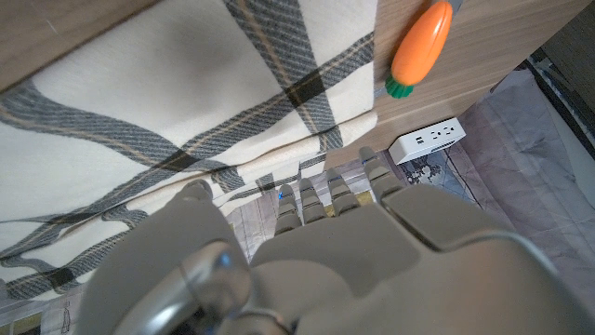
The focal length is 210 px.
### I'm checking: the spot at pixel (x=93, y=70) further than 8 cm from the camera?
yes

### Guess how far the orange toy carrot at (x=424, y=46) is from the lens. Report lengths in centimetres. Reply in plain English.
In camera coordinates, the orange toy carrot at (x=424, y=46) has a depth of 17.7 cm.

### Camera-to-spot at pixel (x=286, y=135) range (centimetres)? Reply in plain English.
The photo places the spot at pixel (x=286, y=135) at a depth of 28.6 cm.

